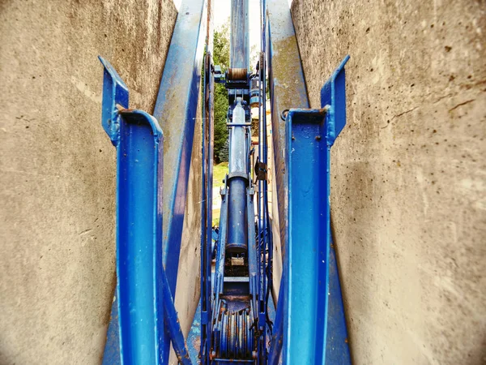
longest side of the blue steel bracket near (334, 102) = 0.187 metres
